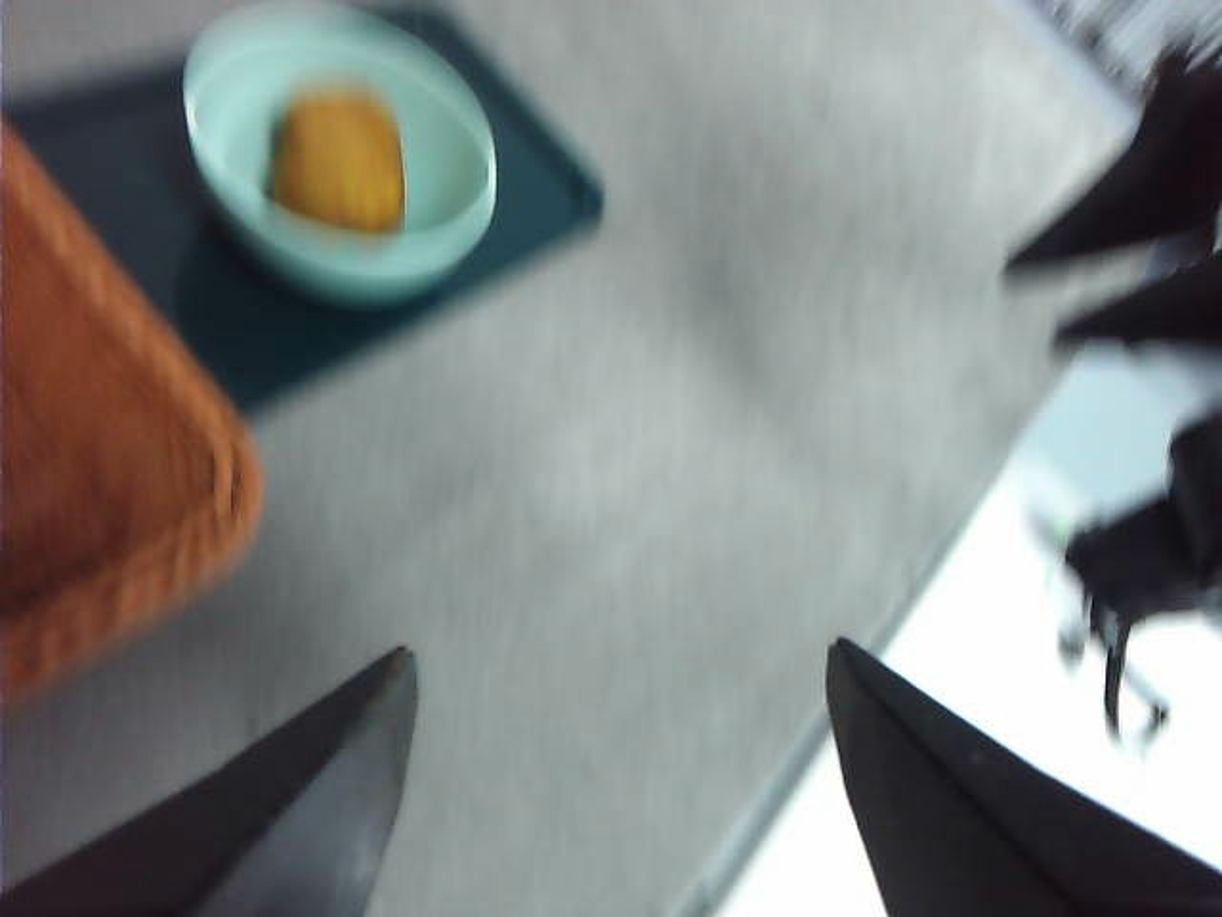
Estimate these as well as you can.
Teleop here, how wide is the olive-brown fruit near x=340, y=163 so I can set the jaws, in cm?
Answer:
5.1
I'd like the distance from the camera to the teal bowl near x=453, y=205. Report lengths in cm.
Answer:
39.4
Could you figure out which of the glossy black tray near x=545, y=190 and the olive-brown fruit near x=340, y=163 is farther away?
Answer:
glossy black tray
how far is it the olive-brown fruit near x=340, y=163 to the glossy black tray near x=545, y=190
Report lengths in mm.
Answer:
133
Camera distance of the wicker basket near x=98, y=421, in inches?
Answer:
11.5
